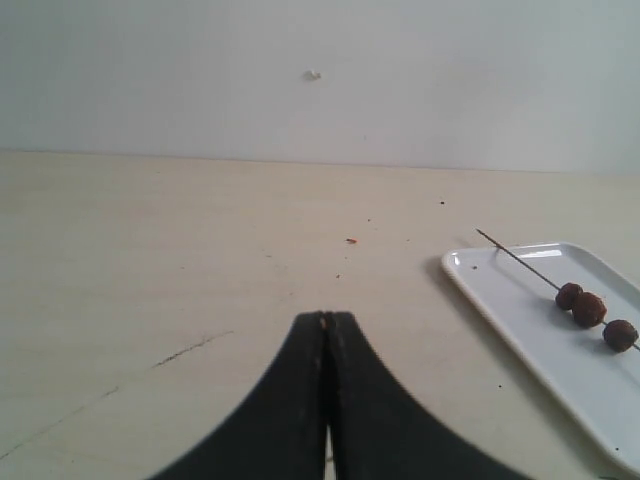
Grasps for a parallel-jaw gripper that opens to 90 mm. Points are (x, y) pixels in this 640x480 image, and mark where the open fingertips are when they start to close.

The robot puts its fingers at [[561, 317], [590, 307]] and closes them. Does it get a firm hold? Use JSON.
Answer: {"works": true}

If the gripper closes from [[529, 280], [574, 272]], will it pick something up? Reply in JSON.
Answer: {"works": false, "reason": "misses"}

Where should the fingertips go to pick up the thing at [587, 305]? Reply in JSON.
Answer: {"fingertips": [[567, 326], [610, 317]]}

